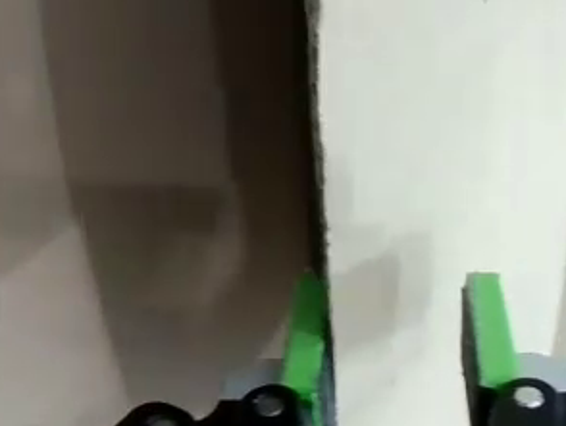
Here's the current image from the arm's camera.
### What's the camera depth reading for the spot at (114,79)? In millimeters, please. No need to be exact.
168 mm

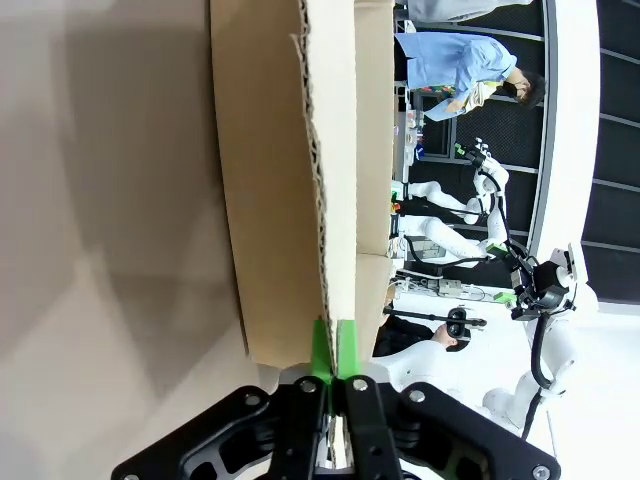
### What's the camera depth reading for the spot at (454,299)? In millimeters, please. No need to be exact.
4684 mm

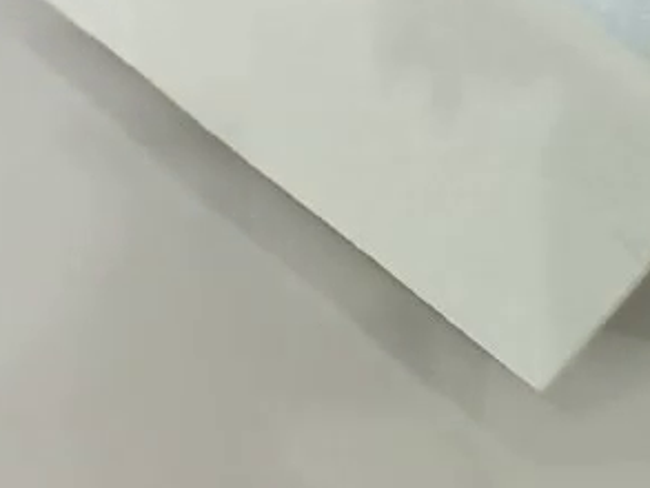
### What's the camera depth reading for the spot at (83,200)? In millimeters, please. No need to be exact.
387 mm

